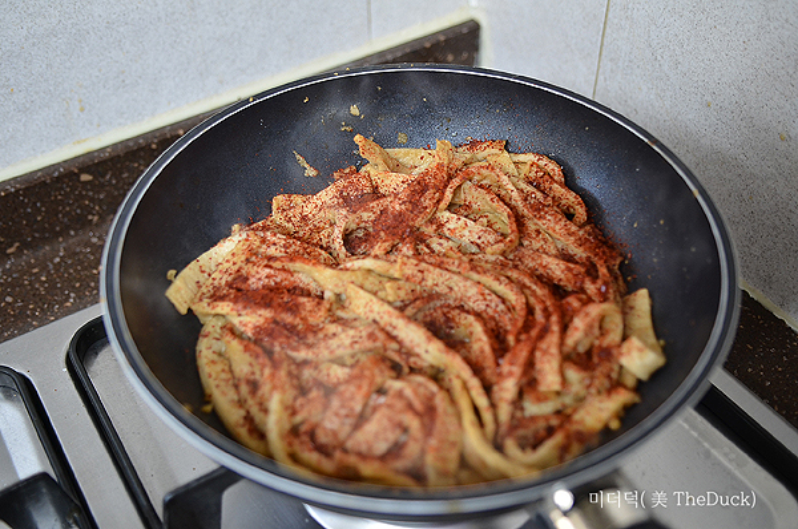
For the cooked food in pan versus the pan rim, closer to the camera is the pan rim.
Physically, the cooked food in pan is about 21.7 centimeters in length.
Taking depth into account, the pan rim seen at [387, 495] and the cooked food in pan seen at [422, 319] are 11.2 centimeters apart.
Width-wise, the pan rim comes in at 23.1 centimeters.
